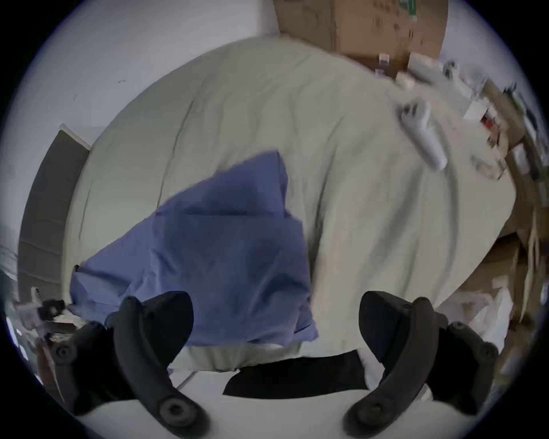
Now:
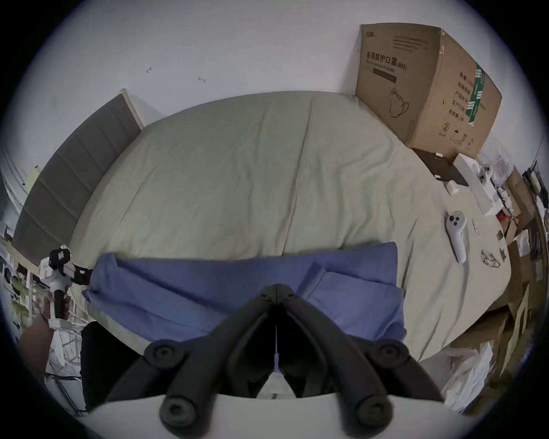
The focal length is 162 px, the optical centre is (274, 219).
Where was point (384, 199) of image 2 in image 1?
[284, 106]
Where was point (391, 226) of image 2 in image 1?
[293, 132]
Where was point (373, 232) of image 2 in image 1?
[261, 148]
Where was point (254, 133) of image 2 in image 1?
[158, 106]
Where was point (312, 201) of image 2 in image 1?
[189, 144]
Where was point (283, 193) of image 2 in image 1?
[166, 149]
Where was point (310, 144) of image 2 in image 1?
[204, 90]
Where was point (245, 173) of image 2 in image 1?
[143, 147]
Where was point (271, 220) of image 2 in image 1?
[153, 181]
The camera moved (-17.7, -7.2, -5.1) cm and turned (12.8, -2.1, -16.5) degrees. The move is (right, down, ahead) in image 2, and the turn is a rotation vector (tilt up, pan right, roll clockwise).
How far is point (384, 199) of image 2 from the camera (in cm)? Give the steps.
Same point in image 1: (284, 106)
Lens distortion: too large to triangulate
Depth by eye ~ 30.7 cm
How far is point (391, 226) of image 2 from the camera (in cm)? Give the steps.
Same point in image 1: (293, 132)
Lens distortion: too large to triangulate
Depth by eye ~ 27.2 cm
